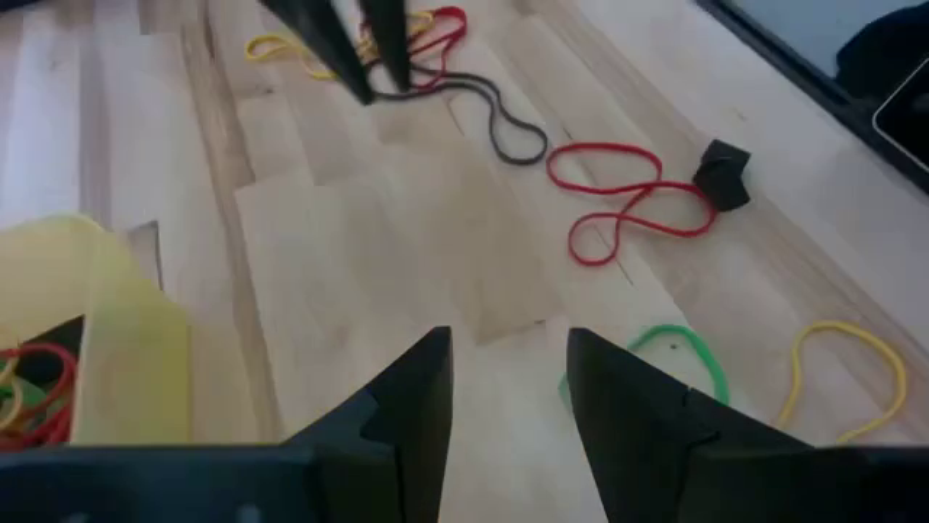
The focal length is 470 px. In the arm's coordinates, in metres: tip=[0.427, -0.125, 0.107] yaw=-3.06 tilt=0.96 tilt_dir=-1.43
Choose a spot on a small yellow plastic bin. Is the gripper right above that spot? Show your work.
Small yellow plastic bin: at (73, 276)
Going straight down, the gripper lands at: (514, 447)
Error right in the image ≈ -0.183 m
Error up in the image ≈ 0.061 m
Image right, in the arm's axes = (cos(yaw), sin(yaw)) = (cos(-3.06), sin(-3.06)) = (-0.997, -0.082)
Image up, in the arm's axes = (-sin(yaw), cos(yaw)) = (0.082, -0.997)
Move = error right × image right + error up × image up = -0.183 × (-0.997, -0.082) + 0.061 × (0.082, -0.997) = (0.187, -0.046) m
New position = tip + move = (0.427, -0.125) + (0.187, -0.046) = (0.614, -0.171) m
Distance to move = √(0.187² + (-0.046)²) = 0.193 m
Lined up (within 0.02 m)? 0.193 ≥ 0.02, so no
